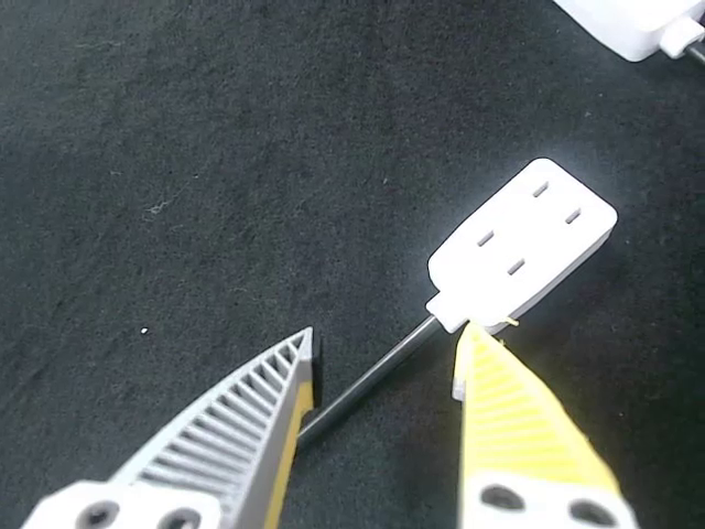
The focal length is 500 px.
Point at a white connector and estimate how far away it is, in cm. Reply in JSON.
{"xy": [544, 223], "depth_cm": 14.3}
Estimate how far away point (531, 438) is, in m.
0.092
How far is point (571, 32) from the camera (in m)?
0.182
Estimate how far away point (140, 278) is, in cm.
19.4
